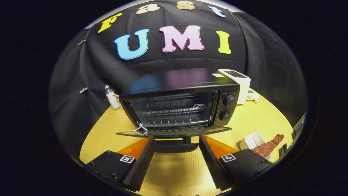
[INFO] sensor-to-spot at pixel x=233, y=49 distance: 602 mm
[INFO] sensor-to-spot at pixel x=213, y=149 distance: 93 mm
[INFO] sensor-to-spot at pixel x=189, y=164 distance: 185 mm
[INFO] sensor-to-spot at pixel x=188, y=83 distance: 205 mm
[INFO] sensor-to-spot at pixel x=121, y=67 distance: 585 mm
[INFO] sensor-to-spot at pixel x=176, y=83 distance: 208 mm
